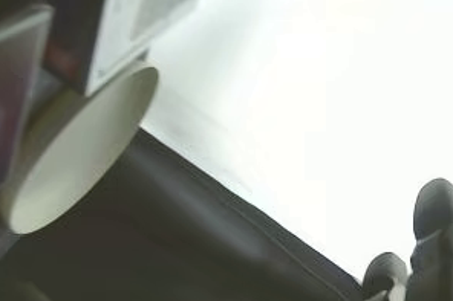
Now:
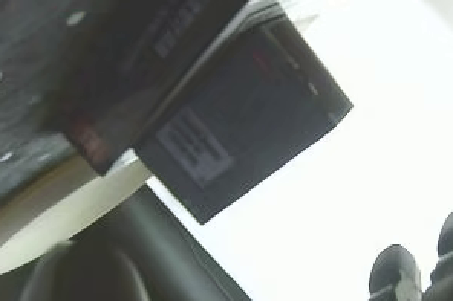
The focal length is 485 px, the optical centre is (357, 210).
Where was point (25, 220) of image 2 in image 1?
[32, 162]
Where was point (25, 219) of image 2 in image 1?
[31, 160]
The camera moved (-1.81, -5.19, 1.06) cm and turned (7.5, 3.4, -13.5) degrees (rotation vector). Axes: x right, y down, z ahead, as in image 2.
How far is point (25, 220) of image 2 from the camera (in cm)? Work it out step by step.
Match in image 1: (32, 162)
Lens distortion: too large to triangulate
Depth ~ 30.5 cm
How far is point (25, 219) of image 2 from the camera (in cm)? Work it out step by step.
Match in image 1: (31, 160)
Lens distortion: too large to triangulate
Depth ~ 30.5 cm
